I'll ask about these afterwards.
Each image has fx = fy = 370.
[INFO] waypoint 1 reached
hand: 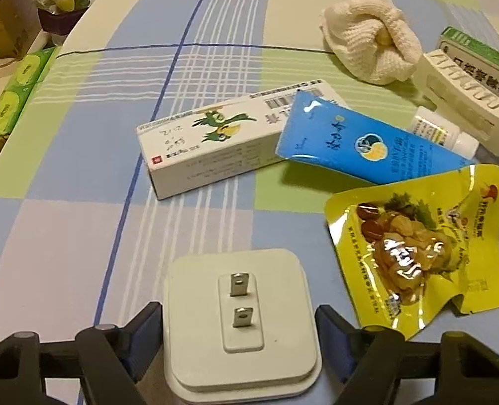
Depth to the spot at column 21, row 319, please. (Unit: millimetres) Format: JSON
{"answer_mm": 164}
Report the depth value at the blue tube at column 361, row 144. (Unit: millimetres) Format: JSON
{"answer_mm": 200}
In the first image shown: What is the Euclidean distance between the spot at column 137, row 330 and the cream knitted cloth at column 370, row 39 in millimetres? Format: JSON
{"answer_mm": 245}
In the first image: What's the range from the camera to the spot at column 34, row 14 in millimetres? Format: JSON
{"answer_mm": 920}
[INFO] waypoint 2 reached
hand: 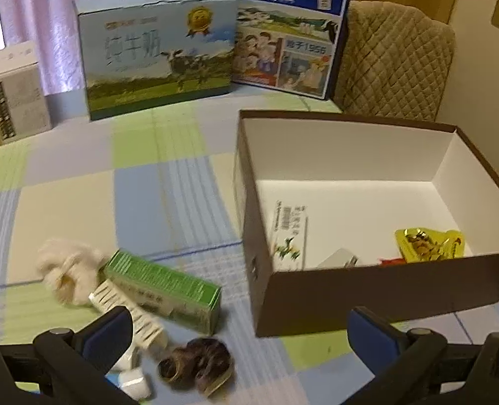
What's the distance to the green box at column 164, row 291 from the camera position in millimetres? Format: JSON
{"answer_mm": 330}
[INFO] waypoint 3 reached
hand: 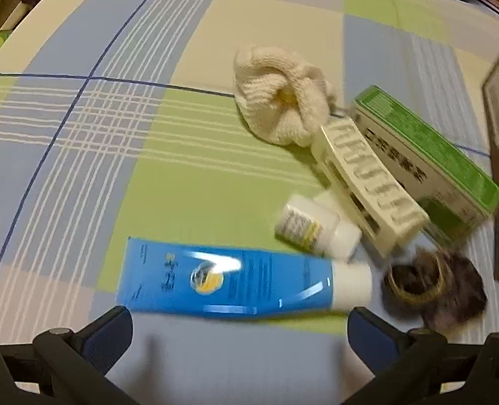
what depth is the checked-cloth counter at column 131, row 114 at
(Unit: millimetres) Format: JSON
{"answer_mm": 269}
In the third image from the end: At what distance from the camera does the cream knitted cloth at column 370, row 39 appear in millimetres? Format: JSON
{"answer_mm": 245}
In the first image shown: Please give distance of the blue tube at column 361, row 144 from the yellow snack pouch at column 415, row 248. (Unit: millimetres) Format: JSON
{"answer_mm": 67}
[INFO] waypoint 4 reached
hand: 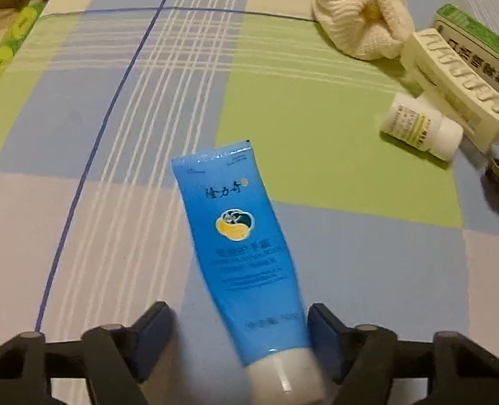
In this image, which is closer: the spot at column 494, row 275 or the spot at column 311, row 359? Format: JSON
{"answer": "spot at column 311, row 359"}
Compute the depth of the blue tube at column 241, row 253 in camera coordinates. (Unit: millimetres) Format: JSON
{"answer_mm": 165}
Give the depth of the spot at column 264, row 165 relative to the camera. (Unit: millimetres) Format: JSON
{"answer_mm": 205}
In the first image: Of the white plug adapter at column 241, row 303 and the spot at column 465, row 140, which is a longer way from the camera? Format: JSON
{"answer": "spot at column 465, row 140"}
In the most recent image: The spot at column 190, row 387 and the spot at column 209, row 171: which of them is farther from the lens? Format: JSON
{"answer": "spot at column 209, row 171"}
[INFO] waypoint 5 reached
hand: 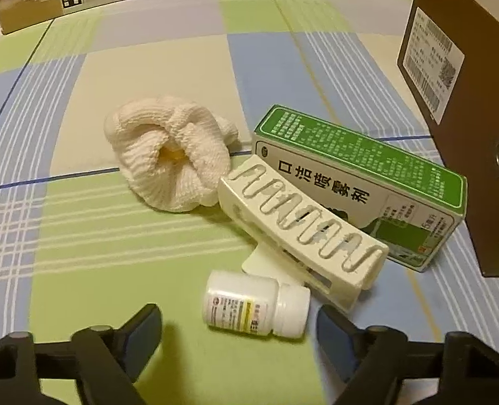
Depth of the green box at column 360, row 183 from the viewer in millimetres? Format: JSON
{"answer_mm": 175}
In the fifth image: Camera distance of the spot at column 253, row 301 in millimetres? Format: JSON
{"answer_mm": 158}
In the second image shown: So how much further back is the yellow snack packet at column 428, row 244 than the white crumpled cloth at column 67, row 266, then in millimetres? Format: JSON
{"answer_mm": 123}
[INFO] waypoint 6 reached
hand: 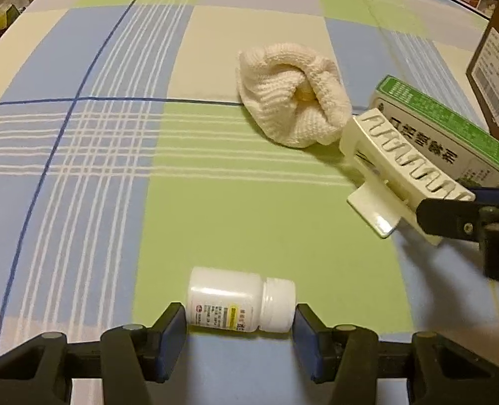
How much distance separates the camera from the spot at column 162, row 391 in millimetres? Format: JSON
{"answer_mm": 148}
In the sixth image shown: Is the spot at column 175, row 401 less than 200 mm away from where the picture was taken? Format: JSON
{"answer": true}
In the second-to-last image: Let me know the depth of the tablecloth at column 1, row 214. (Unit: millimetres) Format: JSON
{"answer_mm": 211}
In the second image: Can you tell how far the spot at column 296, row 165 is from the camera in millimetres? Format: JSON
{"answer_mm": 520}
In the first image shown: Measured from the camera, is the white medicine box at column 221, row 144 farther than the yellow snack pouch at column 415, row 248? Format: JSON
{"answer": true}
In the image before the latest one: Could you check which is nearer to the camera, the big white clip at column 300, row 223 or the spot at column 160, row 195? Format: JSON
{"answer": "big white clip at column 300, row 223"}
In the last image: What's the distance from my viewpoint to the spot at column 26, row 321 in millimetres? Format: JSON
{"answer_mm": 156}
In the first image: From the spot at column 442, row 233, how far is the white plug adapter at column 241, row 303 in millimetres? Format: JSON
{"answer_mm": 107}
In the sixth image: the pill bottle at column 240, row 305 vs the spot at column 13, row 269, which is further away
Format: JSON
{"answer": "spot at column 13, row 269"}
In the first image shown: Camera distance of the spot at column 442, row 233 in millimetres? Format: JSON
{"answer_mm": 168}
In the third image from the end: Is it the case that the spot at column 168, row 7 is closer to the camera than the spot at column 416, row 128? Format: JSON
{"answer": false}
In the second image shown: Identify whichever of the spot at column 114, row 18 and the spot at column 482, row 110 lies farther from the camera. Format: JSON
{"answer": "spot at column 482, row 110"}
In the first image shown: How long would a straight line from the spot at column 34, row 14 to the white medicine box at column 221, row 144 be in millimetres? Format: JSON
{"answer_mm": 1132}
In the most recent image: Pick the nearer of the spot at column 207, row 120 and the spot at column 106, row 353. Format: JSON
{"answer": "spot at column 106, row 353"}
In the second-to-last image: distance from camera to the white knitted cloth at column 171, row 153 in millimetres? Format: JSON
{"answer_mm": 198}
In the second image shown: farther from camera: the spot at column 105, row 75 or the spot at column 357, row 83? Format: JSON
{"answer": "spot at column 357, row 83"}
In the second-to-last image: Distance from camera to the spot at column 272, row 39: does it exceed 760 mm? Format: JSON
{"answer": false}
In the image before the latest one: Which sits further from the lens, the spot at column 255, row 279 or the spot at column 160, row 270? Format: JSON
{"answer": "spot at column 160, row 270"}
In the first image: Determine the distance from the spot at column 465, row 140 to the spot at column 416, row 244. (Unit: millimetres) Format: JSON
{"answer_mm": 91}
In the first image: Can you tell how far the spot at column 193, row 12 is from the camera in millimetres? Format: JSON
{"answer_mm": 342}
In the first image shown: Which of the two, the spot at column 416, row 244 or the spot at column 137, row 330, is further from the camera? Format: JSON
{"answer": "spot at column 416, row 244"}
